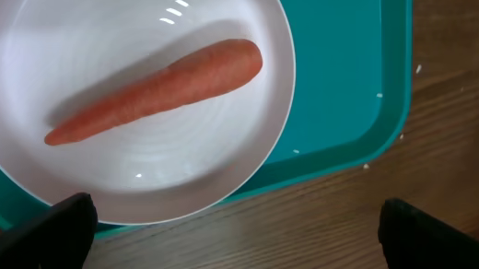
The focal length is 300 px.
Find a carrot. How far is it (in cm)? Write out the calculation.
Location: (217, 69)
Opposite edges: (45, 138), (259, 52)
Size in pixels = sqrt((259 - 45)^2 + (138 - 52)^2) = 231 px
Real size: about 13.6 cm
Depth = focal length * real size / size in pixels = 300 * 13.6 / 231 = 17.7 cm
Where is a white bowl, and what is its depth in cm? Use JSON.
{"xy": [88, 9], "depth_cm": 17.4}
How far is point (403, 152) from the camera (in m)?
0.271
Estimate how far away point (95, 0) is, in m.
0.174
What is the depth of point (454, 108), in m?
0.276
